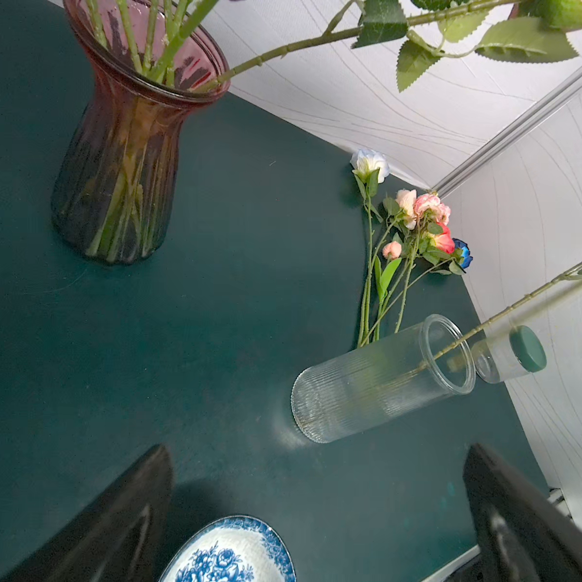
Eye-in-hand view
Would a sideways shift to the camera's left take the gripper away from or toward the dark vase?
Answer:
toward
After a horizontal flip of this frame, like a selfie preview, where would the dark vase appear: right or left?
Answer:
right
